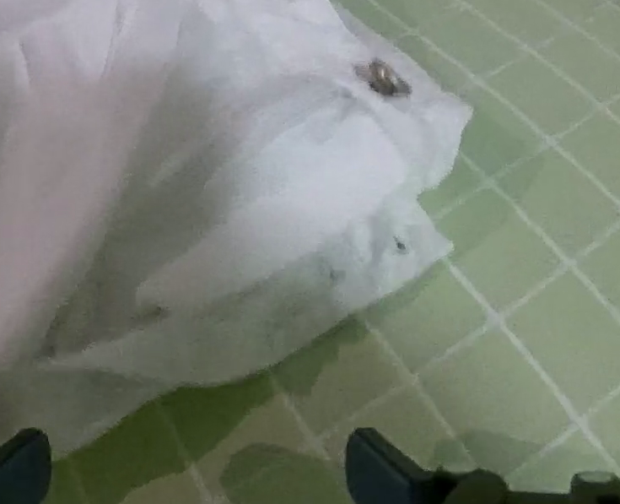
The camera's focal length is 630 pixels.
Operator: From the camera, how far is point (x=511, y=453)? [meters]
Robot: 0.177
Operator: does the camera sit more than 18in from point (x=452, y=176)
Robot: No.
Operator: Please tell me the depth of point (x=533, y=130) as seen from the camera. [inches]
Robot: 9.7
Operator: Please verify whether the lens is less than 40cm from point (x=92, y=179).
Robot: Yes.
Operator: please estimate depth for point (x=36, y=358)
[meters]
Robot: 0.146
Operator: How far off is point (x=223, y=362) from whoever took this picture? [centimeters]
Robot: 17.7
